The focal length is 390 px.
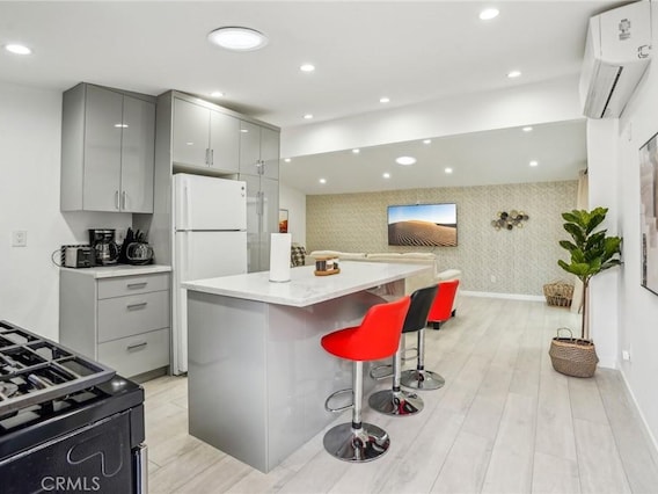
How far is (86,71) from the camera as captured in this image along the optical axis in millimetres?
3097

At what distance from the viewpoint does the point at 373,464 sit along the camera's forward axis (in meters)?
2.06

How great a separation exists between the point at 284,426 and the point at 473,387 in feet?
5.41

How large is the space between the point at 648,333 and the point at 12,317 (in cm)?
464

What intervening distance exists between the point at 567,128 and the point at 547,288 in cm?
286

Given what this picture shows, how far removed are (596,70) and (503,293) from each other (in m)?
5.25

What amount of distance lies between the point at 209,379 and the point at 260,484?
63 centimetres

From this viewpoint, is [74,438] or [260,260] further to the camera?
[260,260]

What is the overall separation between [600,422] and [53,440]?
9.55 feet

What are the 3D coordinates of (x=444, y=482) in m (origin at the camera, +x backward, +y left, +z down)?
(-1.89, -0.57, 1.16)

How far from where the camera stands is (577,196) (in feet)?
20.3

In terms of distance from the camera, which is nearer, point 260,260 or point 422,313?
point 422,313

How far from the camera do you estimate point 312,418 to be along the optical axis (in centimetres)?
234

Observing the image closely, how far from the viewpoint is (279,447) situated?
6.89 ft

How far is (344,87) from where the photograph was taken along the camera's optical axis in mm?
3632

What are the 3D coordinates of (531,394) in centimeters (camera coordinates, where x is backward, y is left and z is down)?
(-287, -152, 111)

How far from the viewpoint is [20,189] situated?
3317mm

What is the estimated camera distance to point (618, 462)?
2.01m

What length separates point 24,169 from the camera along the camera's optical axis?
3344 millimetres

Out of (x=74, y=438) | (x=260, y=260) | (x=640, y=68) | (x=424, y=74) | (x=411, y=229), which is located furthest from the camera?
(x=411, y=229)

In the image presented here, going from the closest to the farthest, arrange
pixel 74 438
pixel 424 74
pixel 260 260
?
pixel 74 438
pixel 424 74
pixel 260 260

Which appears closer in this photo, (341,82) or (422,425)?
(422,425)

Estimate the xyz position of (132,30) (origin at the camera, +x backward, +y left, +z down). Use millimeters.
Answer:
(-2536, 1254, -1384)
